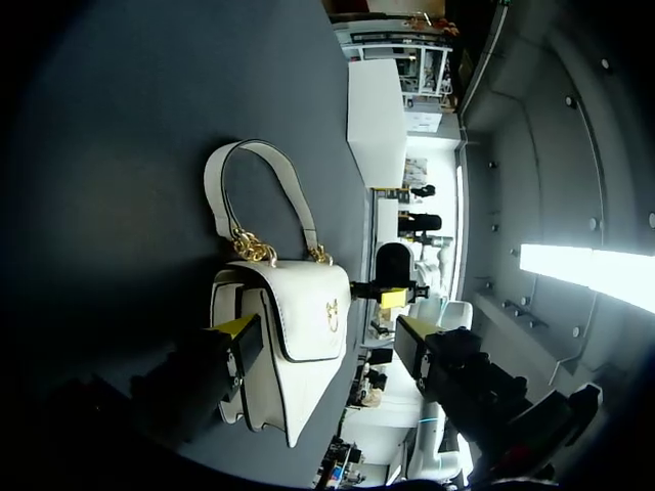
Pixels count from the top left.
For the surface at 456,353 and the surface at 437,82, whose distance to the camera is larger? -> surface at 437,82
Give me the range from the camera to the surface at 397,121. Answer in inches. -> 17.9
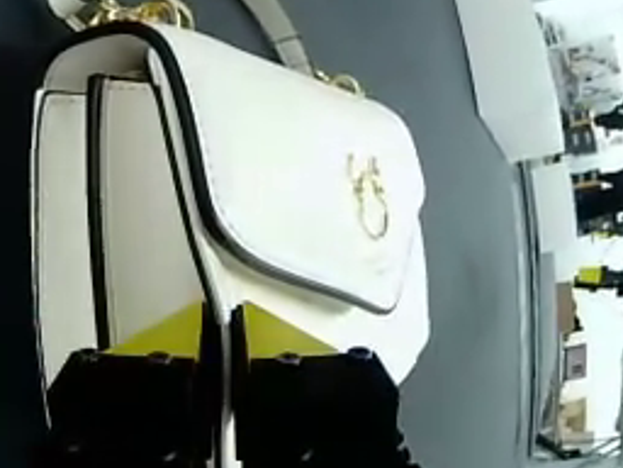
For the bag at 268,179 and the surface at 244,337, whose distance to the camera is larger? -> bag at 268,179
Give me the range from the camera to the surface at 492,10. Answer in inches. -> 33.1
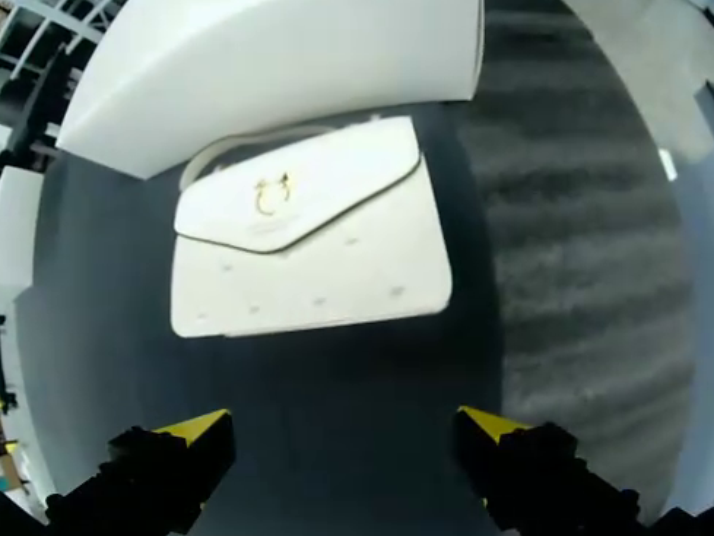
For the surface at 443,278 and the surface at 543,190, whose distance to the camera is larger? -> surface at 543,190
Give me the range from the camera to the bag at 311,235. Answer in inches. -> 7.2
